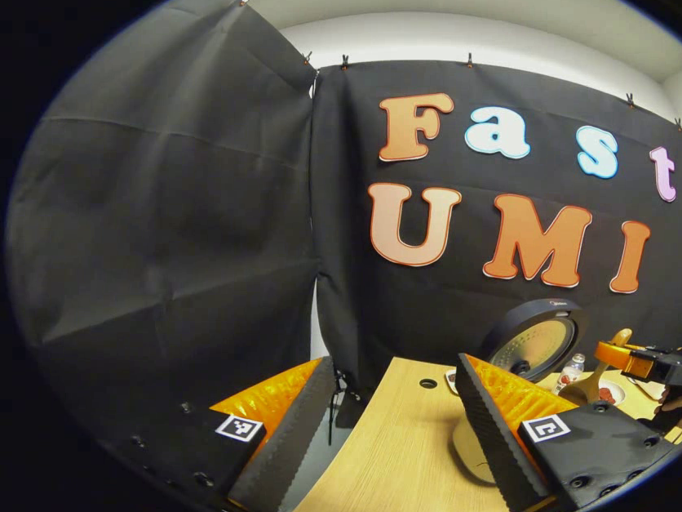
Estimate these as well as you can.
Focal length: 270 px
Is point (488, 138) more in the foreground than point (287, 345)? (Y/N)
Y

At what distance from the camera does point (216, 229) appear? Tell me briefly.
Depth: 61.2 cm.

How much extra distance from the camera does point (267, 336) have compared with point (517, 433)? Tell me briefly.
Roughly 74.9 cm farther from the camera.

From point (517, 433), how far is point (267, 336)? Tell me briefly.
The distance is about 84.0 cm.

